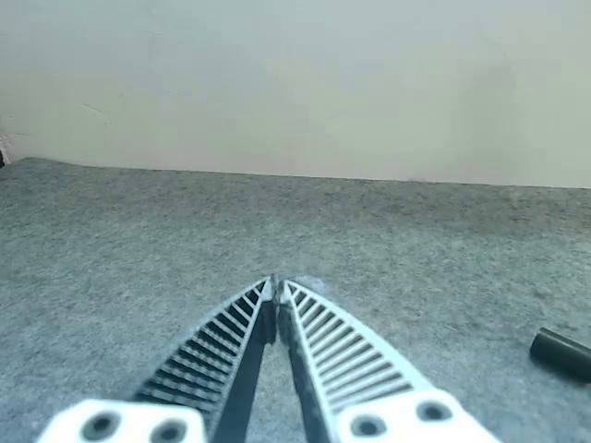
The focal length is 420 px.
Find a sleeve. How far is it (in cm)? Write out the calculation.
Pixel: (560, 354)
Opposite edges: (557, 371), (571, 340)
Apparent size = sqrt((571 - 557)^2 + (371 - 340)^2) = 34 px
Real size: about 2.1 cm
Distance = focal length * real size / apparent size = 420 * 2.1 / 34 = 25.9 cm
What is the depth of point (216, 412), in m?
0.079
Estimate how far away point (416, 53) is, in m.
0.396
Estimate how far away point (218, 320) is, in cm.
11.1
